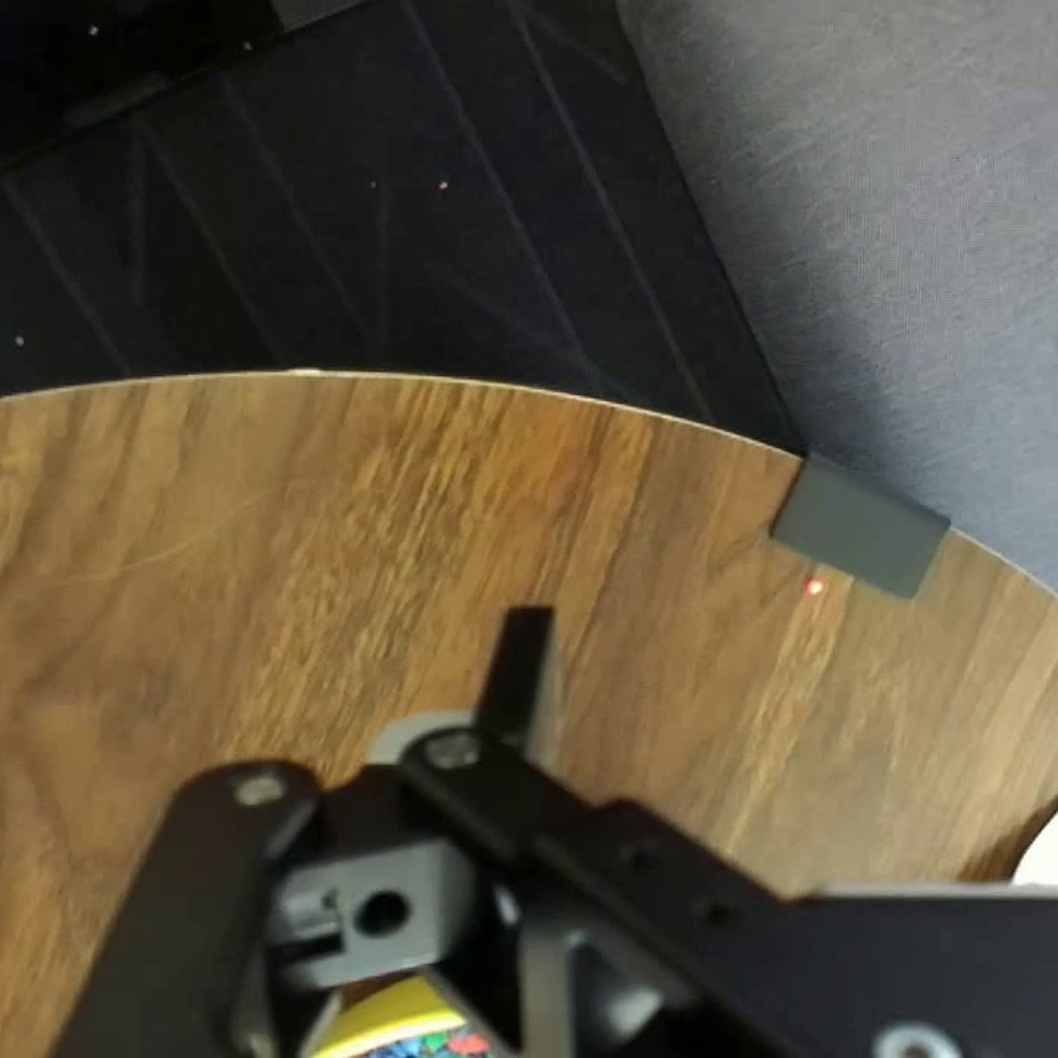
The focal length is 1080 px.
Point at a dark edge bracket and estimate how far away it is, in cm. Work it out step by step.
Pixel: (847, 523)
Edge pixels: (840, 569), (880, 487)
Span in pixels = √((880 − 840)² + (569 − 487)²) = 91 px
Real span ≈ 2.6 cm
Depth = focal length × real span / span in pixels = 1080 × 2.6 / 91 = 30.9 cm
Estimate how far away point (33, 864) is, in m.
0.287
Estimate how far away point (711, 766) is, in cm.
32.0
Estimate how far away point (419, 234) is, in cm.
126.2
